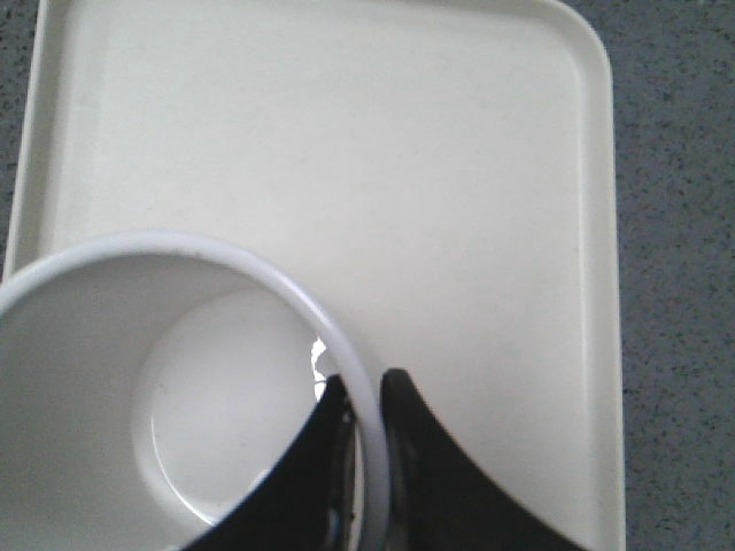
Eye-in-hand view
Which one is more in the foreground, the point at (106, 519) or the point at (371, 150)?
The point at (106, 519) is closer.
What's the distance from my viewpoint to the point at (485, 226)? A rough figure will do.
Looks like 0.23 m.
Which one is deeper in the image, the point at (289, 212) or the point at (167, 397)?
That's the point at (289, 212).
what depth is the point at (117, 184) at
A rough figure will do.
About 0.21 m.
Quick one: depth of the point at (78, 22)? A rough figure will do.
0.21 m or so.
